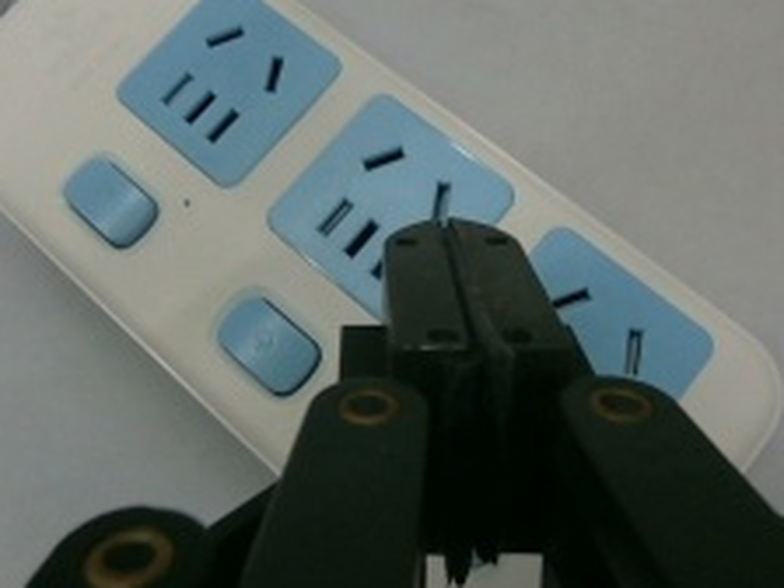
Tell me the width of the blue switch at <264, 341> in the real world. 1.1 centimeters
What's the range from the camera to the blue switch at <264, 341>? 13.3 centimeters
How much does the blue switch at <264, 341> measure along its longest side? 1.8 centimeters
